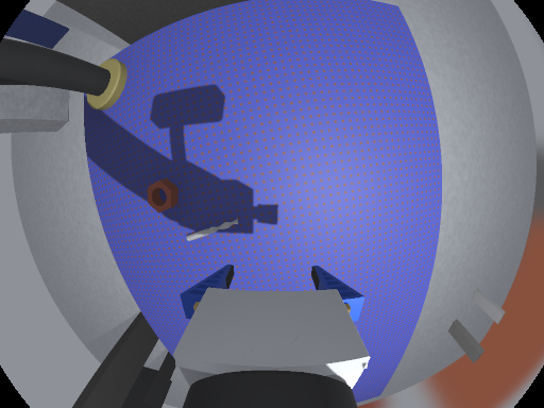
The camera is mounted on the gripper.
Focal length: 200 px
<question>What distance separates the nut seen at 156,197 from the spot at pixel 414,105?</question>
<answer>39.5cm</answer>
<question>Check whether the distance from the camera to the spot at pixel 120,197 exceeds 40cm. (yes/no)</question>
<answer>No</answer>
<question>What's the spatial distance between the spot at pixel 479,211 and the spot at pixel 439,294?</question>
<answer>96.3cm</answer>
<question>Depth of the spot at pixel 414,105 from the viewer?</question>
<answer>21.0cm</answer>
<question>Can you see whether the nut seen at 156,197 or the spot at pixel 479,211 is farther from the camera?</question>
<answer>The spot at pixel 479,211</answer>
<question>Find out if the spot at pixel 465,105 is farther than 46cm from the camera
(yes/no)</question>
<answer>Yes</answer>
